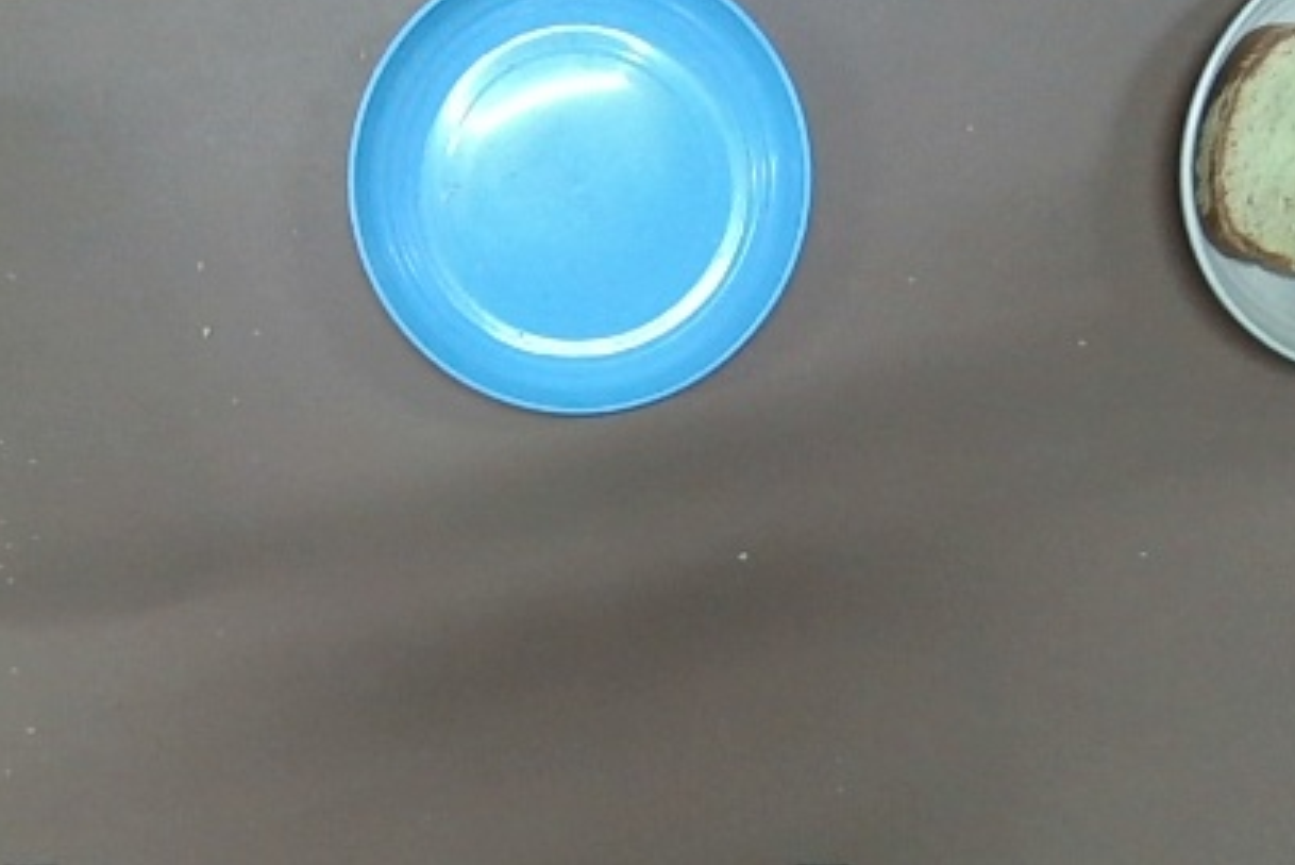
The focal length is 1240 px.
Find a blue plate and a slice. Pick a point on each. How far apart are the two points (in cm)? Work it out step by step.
Blue plate: at (582, 154), depth ≈ 54.4 cm
Slice: at (1277, 132), depth ≈ 53.5 cm
Gap in the image plane ≈ 30.3 cm
Depth gap = 54.4 - 53.5 = 0.9 cm
Straight-line distance = √(gap in the image plane² + depth gap²) = √(30.3² + 0.9²) = 30.3 cm
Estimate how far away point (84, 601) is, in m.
0.59
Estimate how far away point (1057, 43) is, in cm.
54.9
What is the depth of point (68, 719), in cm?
59.8
